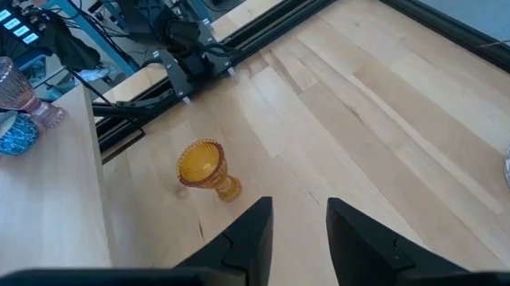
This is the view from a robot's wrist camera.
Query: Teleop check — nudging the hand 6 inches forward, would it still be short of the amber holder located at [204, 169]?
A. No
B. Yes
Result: B. Yes
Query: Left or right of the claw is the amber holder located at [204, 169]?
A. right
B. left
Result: B. left
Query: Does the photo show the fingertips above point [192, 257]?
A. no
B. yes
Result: B. yes
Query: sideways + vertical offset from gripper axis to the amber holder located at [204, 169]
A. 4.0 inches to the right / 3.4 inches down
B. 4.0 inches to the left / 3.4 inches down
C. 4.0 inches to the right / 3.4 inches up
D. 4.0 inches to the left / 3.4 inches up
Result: B. 4.0 inches to the left / 3.4 inches down
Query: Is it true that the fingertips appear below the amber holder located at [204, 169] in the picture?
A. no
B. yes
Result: B. yes
